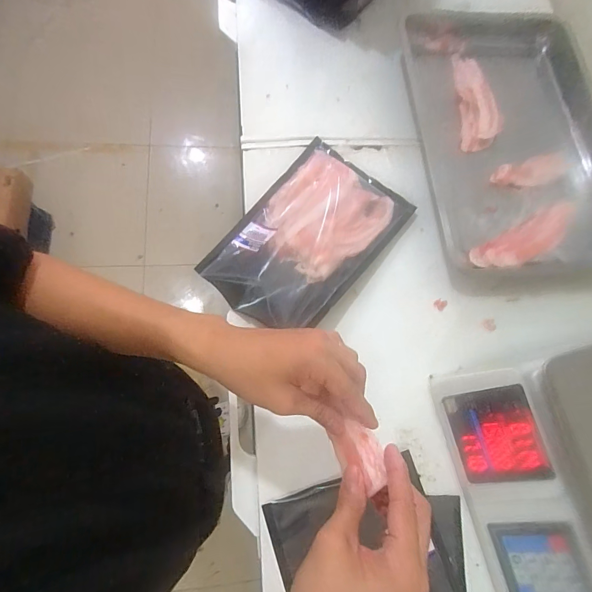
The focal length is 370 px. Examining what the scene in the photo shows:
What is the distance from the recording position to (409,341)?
21.21 inches

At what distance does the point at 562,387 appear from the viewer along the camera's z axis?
434mm

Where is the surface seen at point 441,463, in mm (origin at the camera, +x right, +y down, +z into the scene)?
(193, 222, 490)

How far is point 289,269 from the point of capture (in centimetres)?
54.7

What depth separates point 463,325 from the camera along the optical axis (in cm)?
54.8

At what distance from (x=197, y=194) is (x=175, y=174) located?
13.6 centimetres

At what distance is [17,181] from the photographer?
1303 mm

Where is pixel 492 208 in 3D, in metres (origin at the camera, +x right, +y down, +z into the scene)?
(0.327, -0.145, 0.613)

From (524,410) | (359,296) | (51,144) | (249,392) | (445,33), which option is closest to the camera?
(249,392)

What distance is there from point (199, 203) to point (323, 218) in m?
1.467

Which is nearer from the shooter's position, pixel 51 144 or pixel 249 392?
pixel 249 392

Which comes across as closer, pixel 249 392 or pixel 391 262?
pixel 249 392

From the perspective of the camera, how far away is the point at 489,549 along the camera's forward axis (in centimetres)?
46.2

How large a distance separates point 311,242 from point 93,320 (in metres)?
0.311

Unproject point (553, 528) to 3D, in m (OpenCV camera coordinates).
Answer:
(0.297, 0.268, 0.426)

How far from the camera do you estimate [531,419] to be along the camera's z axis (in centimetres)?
44.4

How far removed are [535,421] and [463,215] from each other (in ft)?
1.068

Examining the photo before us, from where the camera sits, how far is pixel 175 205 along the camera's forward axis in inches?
73.56

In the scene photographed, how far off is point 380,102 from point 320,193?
0.267 m

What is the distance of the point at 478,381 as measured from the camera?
1.563ft

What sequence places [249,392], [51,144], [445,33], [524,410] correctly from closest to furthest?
[249,392] < [524,410] < [445,33] < [51,144]

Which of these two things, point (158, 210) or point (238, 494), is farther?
point (158, 210)

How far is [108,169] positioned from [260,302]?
1.566 metres
